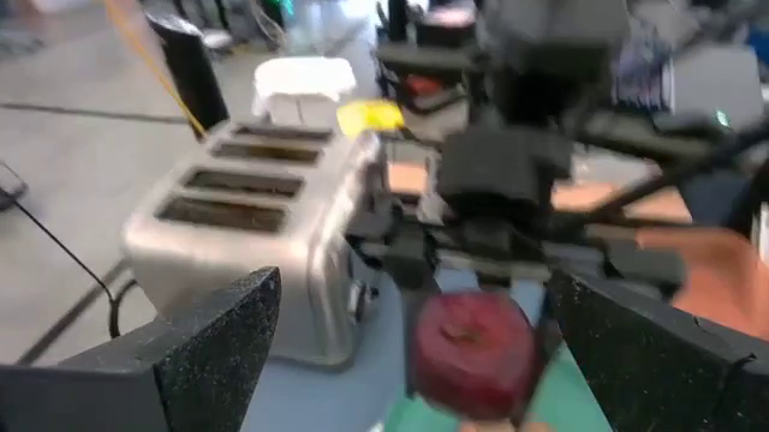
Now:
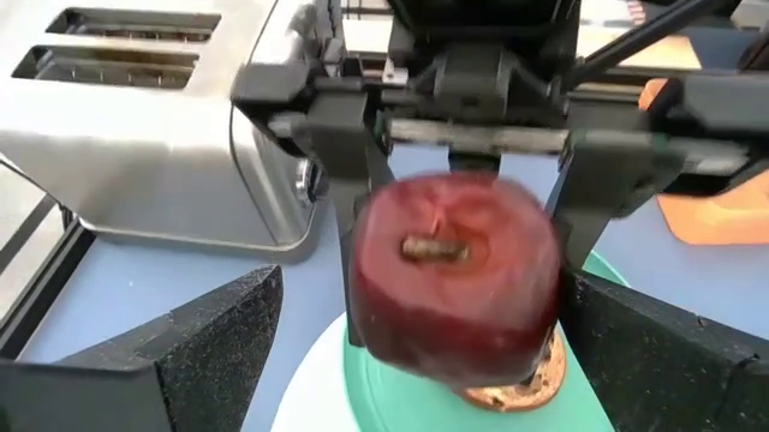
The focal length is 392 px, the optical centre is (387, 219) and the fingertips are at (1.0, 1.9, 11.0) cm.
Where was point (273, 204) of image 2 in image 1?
[328, 324]
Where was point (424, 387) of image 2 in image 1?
out of view
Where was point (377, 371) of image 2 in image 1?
out of view
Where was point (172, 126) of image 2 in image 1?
[263, 257]
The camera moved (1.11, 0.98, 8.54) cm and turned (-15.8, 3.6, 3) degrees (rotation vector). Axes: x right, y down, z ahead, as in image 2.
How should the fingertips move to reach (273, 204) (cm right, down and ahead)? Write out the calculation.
Same point in image 1: (328, 324)
Lens distortion: small
Without the rotation = (328, 324) rotated by (15.8, -3.6, -3) degrees = (308, 218)
Disparity in x = 308 - 273 = 35 px
Pixels from centre = 308 - 387 = -79 px
Depth = (focal length * move right - pixels from centre * move ahead) / disparity = (392 * 1.11 - (-79) * 8.54) / 35 = (435.12 - (-674.66)) / 35 = 1109.78 / 35 = 31.7 cm
Right of the camera = (x - centre x) * depth / focal length = (273 - 387) * 31.7 / 392 = -9.2 cm
Down from the camera = (y - centre y) * depth / focal length = (204 - 219) * 31.7 / 392 = -1.2 cm
Offset = (right, down, depth) - fingertips = (-9.2, -1.2, 31.7) - (1.0, 1.9, 11.0) = (-10.2, -3.1, 20.7) cm
Between the fingers? no
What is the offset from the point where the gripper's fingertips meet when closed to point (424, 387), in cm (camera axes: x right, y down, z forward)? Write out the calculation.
Same point in image 1: out of view, so can't triangulate
Depth by eye ≈ 32.6 cm
Right of the camera = (x - centre x) * depth / focal length = (424 - 387) * 32.6 / 392 = 3.1 cm
Down from the camera = (y - centre y) * depth / focal length = (387 - 219) * 32.6 / 392 = 14.0 cm
Offset = (right, down, depth) - fingertips = (3.1, 14.0, 32.6) - (1.0, 1.9, 11.0) = (2.1, 12.1, 21.6) cm
Between the fingers? no
